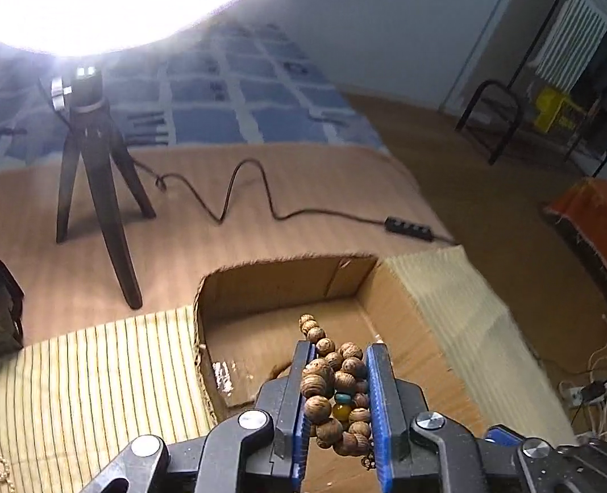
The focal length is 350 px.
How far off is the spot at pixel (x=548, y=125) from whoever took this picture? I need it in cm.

Around 155.3 centimeters.

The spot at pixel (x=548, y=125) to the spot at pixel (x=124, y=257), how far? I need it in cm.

About 211.7 centimeters, straight-line.

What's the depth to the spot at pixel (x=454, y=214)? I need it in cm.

The depth is 114.0 centimeters.

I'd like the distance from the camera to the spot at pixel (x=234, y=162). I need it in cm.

46.2 centimeters, roughly.

